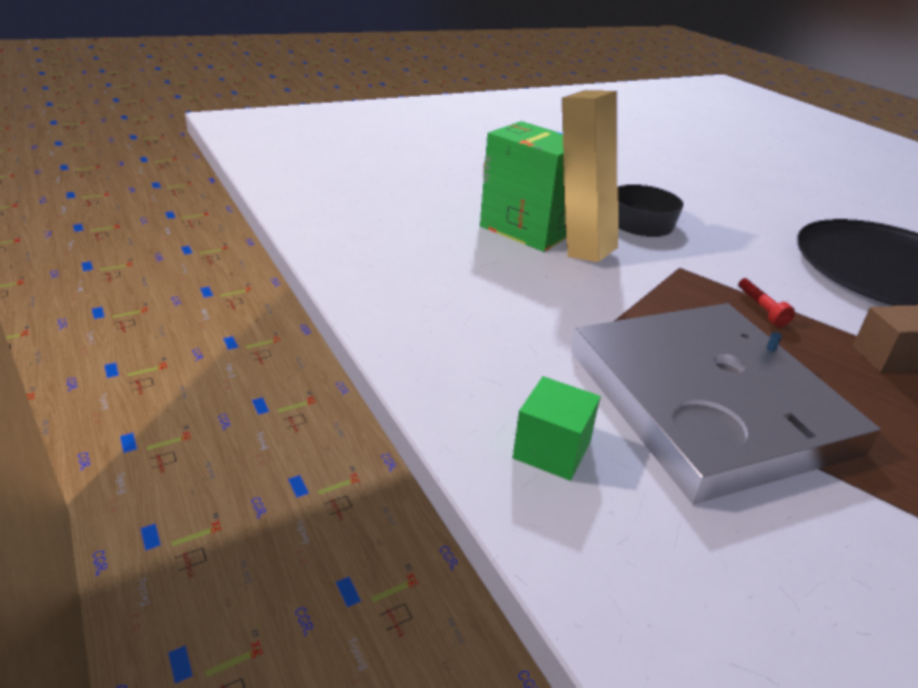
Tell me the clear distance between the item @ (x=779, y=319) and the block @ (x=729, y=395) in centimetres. 4.3
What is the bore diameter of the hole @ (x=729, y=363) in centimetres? 2.4
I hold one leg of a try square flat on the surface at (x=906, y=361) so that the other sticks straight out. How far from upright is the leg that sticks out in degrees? 90
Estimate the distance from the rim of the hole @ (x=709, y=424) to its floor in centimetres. 0.4
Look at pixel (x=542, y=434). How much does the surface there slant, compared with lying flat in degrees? 90
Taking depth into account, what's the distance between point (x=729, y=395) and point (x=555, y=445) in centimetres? 14.4
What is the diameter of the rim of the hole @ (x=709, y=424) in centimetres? 5.0
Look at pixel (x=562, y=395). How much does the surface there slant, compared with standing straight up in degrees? 90
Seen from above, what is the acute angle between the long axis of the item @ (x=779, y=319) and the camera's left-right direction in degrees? 73
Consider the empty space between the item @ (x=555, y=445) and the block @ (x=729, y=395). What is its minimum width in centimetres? 3.4
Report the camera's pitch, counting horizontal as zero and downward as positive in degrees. 35
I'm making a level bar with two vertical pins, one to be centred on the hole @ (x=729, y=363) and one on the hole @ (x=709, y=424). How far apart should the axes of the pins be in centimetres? 8.0
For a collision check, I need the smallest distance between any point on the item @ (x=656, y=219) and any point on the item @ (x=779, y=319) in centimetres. 12.4
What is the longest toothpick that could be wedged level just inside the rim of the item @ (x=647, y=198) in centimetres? 7.7
